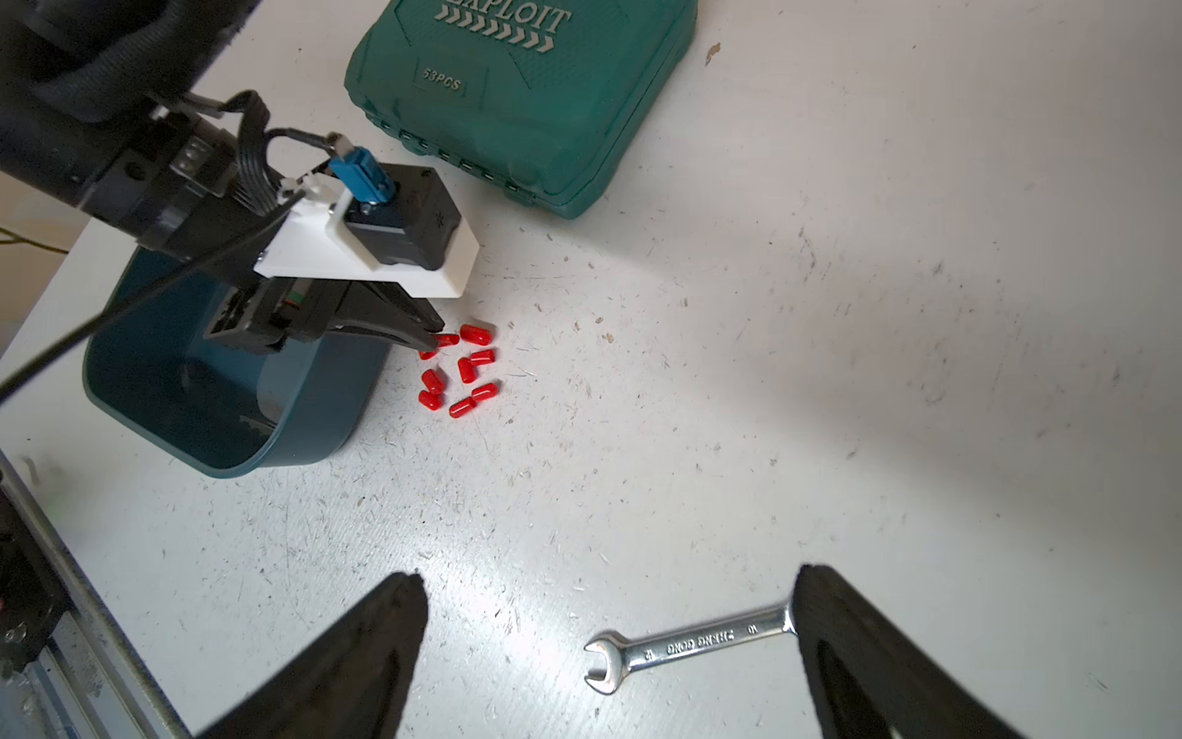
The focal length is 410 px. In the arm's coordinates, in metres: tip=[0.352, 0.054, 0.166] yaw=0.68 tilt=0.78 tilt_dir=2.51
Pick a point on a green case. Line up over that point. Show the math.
Green case: pixel (511, 96)
Going straight down, the gripper lands at: (669, 532)
Offset right in the image ≈ -0.093 m
Offset up in the image ≈ 0.267 m
Image right, in the arm's axes = (cos(yaw), sin(yaw)) = (cos(0.68), sin(0.68)) = (0.778, 0.629)
Image up, in the arm's axes = (-sin(yaw), cos(yaw)) = (-0.629, 0.778)
Move = offset right * image right + offset up * image up = -0.093 * (0.778, 0.629) + 0.267 * (-0.629, 0.778) = (-0.240, 0.149) m
New position = tip + move = (0.352, 0.054) + (-0.240, 0.149) = (0.112, 0.203) m
Distance to move = sqrt((-0.240)^2 + 0.149^2) = 0.282 m
Lined up before the move (within 0.02 m)? 0.282 >= 0.02, so no
